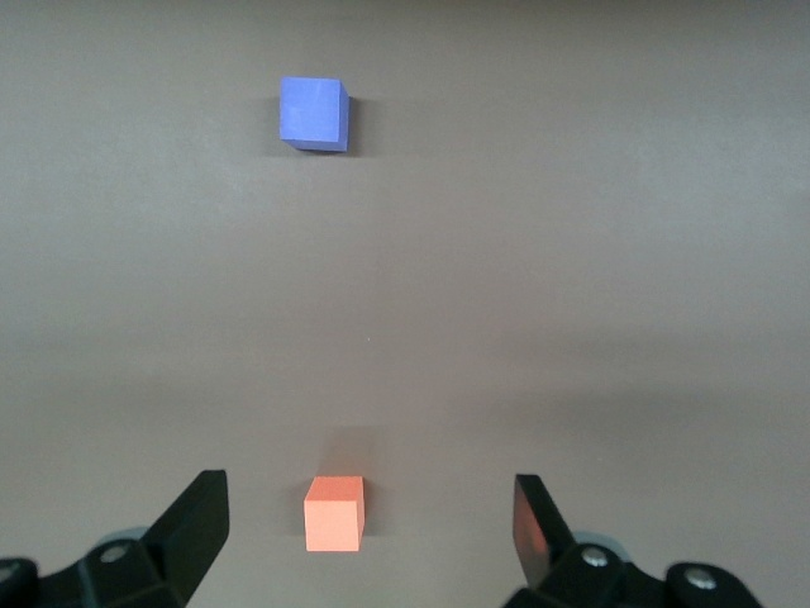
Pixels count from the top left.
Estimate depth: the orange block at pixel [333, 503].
0.557m.
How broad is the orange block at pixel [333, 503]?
0.067m.
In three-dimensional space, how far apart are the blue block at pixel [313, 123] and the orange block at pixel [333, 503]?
0.413m.
